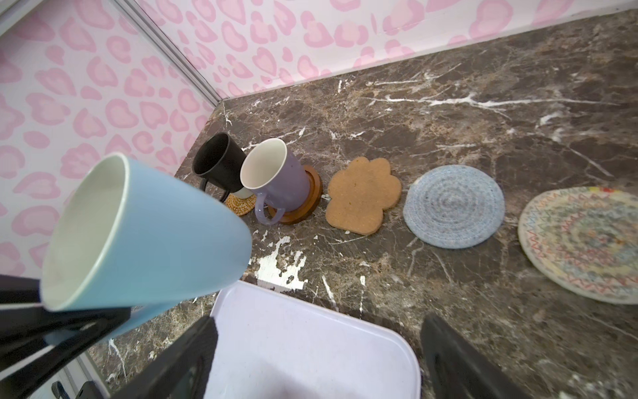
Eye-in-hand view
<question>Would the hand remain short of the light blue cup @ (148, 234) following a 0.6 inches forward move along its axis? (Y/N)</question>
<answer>Y</answer>
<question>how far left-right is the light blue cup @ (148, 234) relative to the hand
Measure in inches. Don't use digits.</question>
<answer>left: three inches</answer>
